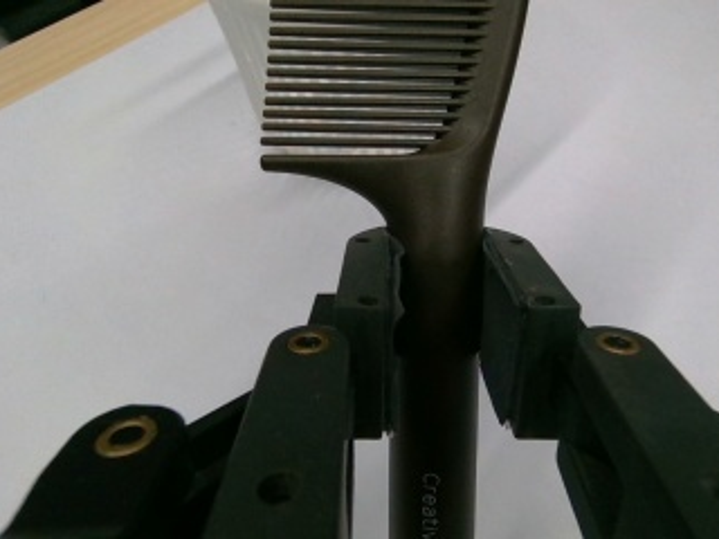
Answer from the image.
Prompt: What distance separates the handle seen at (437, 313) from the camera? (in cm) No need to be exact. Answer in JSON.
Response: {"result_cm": 10}

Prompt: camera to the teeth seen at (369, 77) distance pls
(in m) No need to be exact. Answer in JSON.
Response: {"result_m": 0.09}

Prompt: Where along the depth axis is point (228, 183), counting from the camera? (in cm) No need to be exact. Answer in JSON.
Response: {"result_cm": 25}

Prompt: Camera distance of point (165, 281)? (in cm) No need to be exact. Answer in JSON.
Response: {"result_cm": 22}

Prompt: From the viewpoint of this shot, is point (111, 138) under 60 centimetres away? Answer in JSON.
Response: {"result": true}

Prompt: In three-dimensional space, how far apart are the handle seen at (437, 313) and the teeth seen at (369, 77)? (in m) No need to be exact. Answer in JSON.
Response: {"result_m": 0.05}

